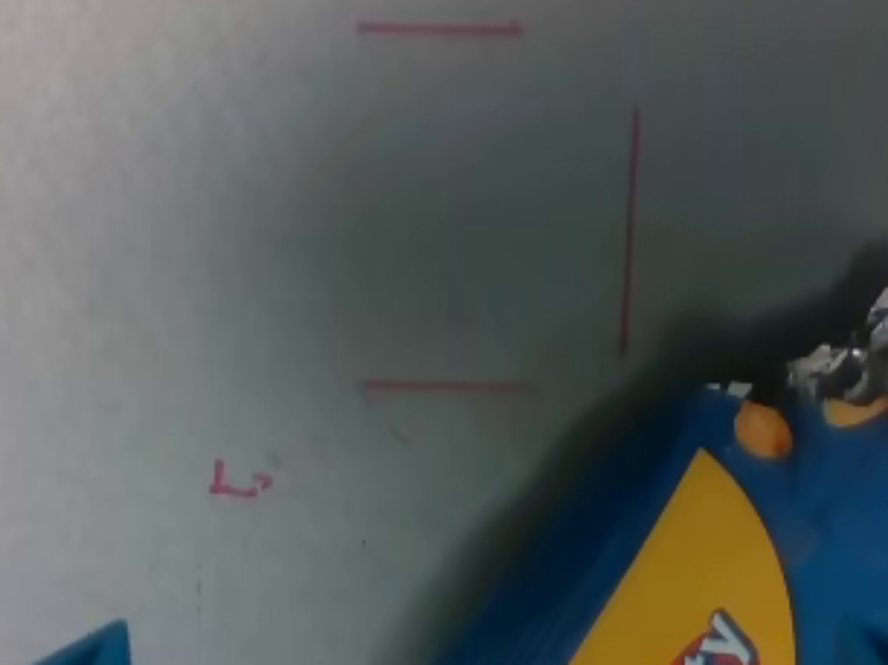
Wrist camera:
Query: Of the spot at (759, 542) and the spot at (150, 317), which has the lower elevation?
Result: the spot at (150, 317)
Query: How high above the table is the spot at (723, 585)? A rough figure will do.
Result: about 3 centimetres
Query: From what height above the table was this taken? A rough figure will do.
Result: about 32 centimetres
